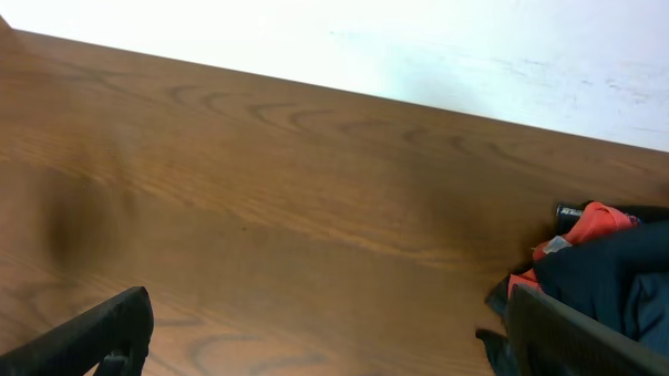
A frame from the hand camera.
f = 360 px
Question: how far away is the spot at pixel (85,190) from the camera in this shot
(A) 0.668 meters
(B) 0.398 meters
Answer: A

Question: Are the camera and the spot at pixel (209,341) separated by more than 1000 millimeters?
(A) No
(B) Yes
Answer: A

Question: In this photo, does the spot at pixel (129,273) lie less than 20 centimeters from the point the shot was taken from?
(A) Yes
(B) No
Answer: B

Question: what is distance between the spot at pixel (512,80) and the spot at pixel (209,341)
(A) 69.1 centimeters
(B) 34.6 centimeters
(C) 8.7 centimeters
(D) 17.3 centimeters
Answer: A

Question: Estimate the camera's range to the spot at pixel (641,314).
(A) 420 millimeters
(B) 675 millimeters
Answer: A

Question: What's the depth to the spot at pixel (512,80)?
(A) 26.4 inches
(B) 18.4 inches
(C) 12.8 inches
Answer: A

